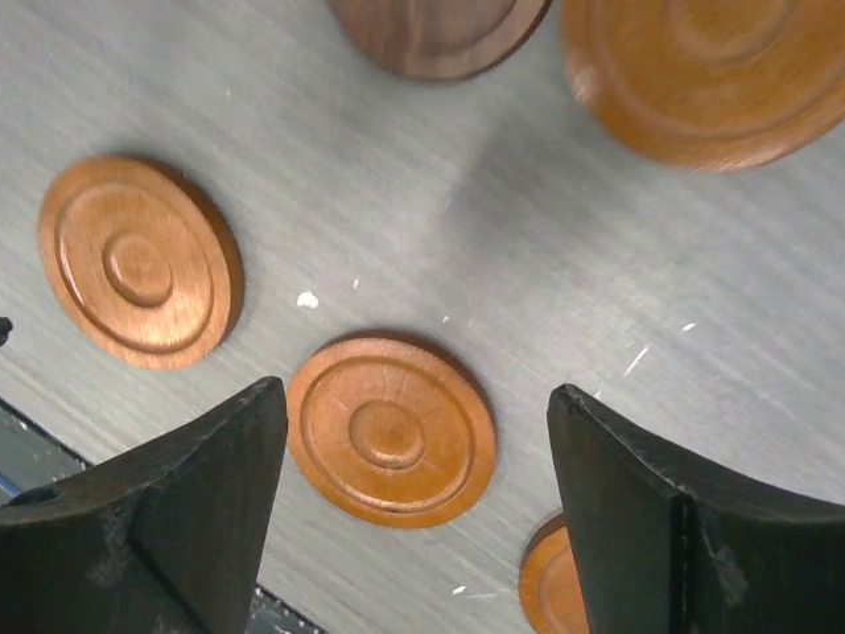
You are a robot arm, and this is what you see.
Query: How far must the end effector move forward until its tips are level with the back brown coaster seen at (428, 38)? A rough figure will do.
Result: Something like 5 in.
